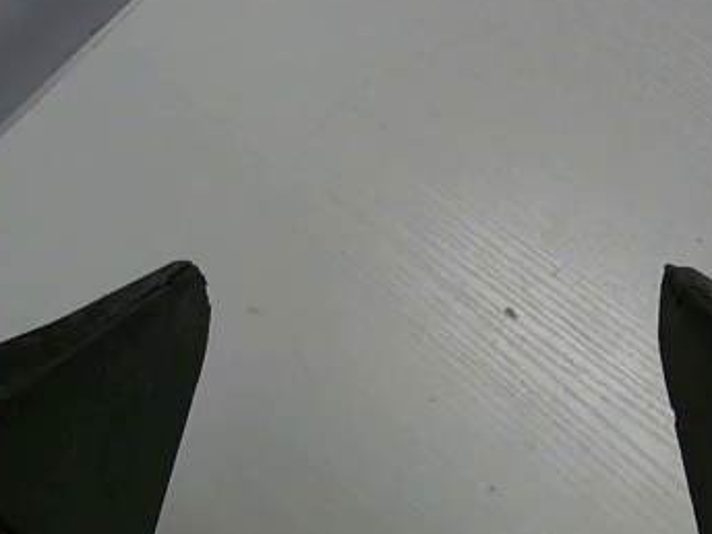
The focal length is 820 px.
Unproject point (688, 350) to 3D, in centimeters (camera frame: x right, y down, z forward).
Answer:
(5.2, 1.3, 12.5)

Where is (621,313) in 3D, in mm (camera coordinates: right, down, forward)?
(128, 23, 382)

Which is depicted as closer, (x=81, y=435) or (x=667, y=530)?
(x=81, y=435)

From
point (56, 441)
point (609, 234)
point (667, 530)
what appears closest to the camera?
point (56, 441)

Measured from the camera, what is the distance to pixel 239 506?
37.6cm

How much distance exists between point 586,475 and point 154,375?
0.929 ft

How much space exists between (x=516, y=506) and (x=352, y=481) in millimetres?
74

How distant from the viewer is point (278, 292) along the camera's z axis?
0.396 metres

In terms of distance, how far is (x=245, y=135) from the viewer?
41.6cm

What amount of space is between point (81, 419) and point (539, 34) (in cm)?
36.5

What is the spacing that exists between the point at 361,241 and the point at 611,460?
0.155m

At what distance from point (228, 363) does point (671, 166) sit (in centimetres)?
23.8

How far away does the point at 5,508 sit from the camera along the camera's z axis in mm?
92

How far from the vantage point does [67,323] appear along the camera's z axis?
0.116 m

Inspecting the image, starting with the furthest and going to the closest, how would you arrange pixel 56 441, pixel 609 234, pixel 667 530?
1. pixel 609 234
2. pixel 667 530
3. pixel 56 441

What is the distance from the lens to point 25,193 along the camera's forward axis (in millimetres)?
417

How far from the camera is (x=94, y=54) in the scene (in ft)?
1.415

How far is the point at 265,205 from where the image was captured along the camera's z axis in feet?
1.333

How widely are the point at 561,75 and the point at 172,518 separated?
0.282m

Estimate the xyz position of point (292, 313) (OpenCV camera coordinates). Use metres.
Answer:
(-0.029, 0.021, 0.393)

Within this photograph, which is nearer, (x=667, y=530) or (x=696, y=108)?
(x=667, y=530)

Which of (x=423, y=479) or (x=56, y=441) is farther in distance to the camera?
(x=423, y=479)

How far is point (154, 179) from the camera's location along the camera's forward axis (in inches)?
16.29
